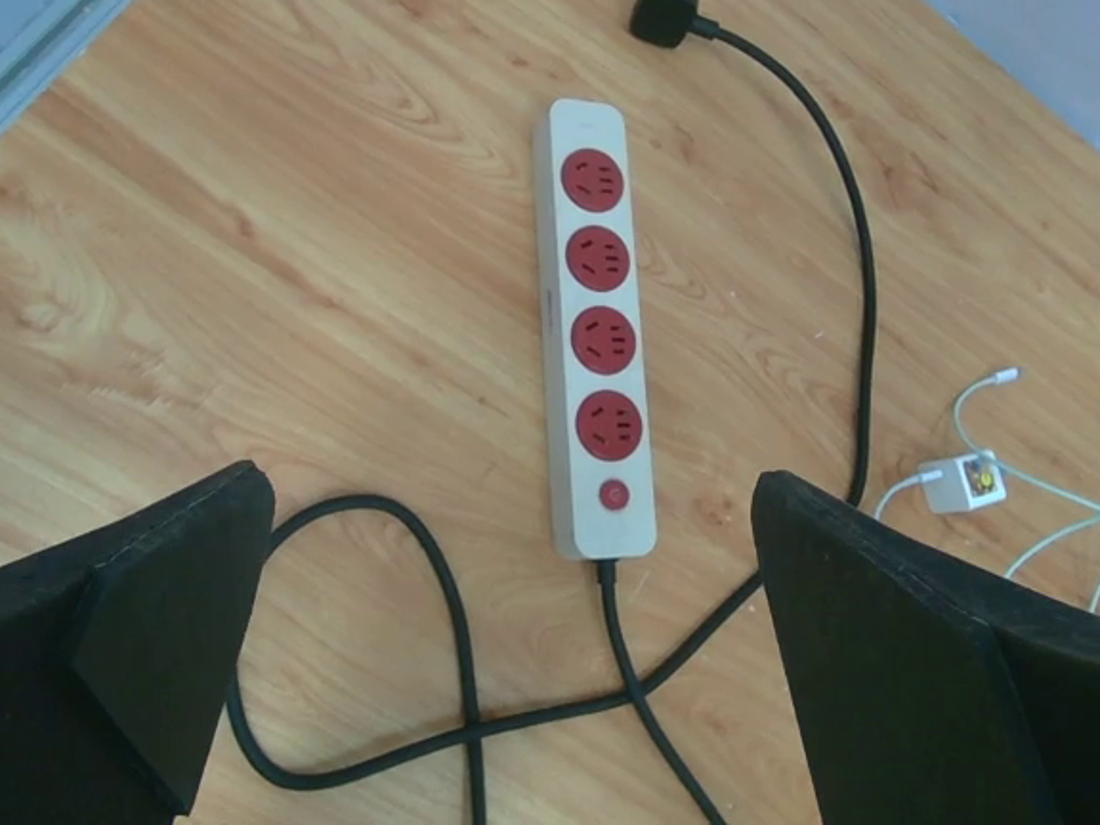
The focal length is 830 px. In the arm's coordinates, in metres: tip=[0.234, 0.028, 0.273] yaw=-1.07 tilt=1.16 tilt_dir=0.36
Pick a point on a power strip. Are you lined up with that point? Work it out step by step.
Power strip: pixel (600, 461)
Going straight down, the gripper lands at: (338, 548)
Error right in the picture ≈ 0.123 m
Error up in the picture ≈ 0.046 m
Picture right, in the arm's axes = (cos(yaw), sin(yaw)) = (cos(-1.07), sin(-1.07)) = (0.480, -0.877)
Picture up, in the arm's axes = (-sin(yaw), cos(yaw)) = (0.877, 0.480)
Move = error right × picture right + error up × picture up = 0.123 × (0.480, -0.877) + 0.046 × (0.877, 0.480) = (0.099, -0.086) m
New position = tip + move = (0.234, 0.028) + (0.099, -0.086) = (0.333, -0.058) m
Distance to move = √(0.099² + (-0.086)²) = 0.131 m
Lined up (within 0.02 m)? 0.131 ≥ 0.02, so no
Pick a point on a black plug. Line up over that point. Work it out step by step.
Black plug: pixel (667, 18)
Going straight down, the gripper lands at: (338, 548)
Error right in the picture ≈ 0.167 m
Error up in the picture ≈ 0.320 m
Picture right, in the arm's axes = (cos(yaw), sin(yaw)) = (cos(-1.07), sin(-1.07)) = (0.480, -0.877)
Picture up, in the arm's axes = (-sin(yaw), cos(yaw)) = (0.877, 0.480)
Move = error right × picture right + error up × picture up = 0.167 × (0.480, -0.877) + 0.320 × (0.877, 0.480) = (0.361, 0.007) m
New position = tip + move = (0.234, 0.028) + (0.361, 0.007) = (0.595, 0.035) m
Distance to move = √(0.361² + 0.007²) = 0.361 m
Lined up already (within 0.02 m)? 0.361 ≥ 0.02, so no
